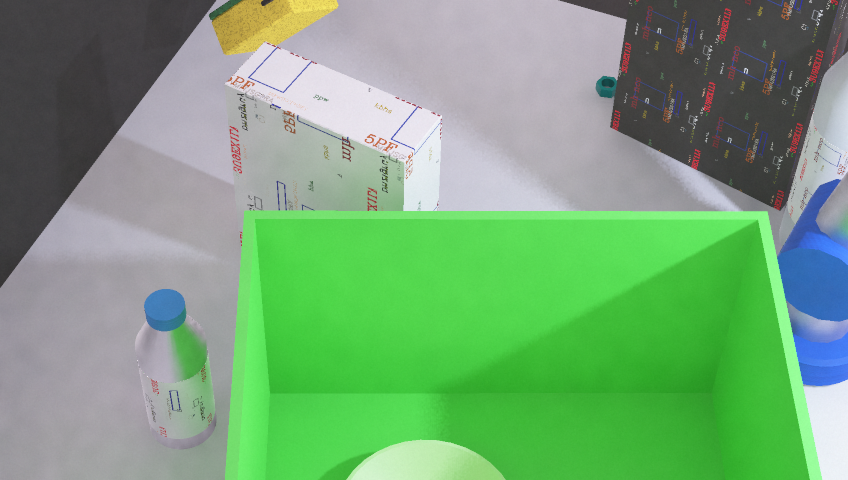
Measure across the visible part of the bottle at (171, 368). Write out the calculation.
Real size ≈ 5.3 cm
Edge pixels: (140, 374), (209, 363)
Apparent size = √((209 - 140)² + (374 - 363)²) = 70 px
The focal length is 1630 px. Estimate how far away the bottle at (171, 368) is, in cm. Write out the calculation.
Distance = focal length × real size / apparent size = 1630 × 5.3 / 70 = 123.4 cm
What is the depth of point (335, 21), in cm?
163.9
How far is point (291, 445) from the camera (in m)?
1.31
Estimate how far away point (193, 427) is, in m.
1.29
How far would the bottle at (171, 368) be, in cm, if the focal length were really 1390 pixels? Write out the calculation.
Distance = focal length × real size / apparent size = 1390 × 5.3 / 70 = 105.2 cm
